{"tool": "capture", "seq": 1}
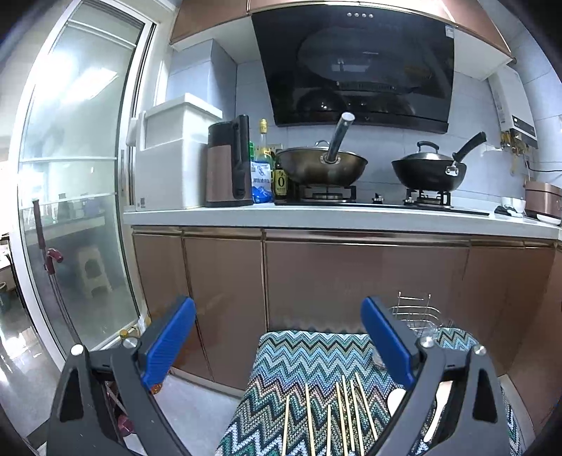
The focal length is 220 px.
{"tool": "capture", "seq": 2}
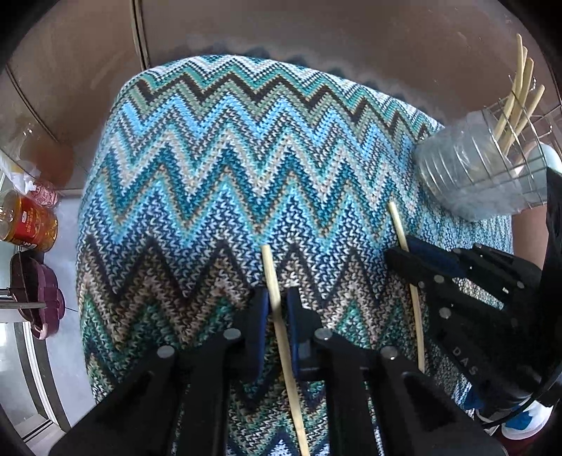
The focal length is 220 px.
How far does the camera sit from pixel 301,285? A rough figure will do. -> 13 centimeters
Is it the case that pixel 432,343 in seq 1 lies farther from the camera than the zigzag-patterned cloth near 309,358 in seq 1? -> no
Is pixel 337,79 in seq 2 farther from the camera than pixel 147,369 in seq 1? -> yes
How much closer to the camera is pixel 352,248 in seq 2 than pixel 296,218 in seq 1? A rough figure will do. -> 37 centimeters
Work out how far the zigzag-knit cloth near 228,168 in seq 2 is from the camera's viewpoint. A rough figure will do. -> 13 centimeters
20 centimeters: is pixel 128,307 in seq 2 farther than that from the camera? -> no
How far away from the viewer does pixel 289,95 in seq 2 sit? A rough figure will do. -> 16 centimeters
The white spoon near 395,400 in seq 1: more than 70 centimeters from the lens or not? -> no
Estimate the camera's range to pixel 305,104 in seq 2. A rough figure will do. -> 16 centimeters
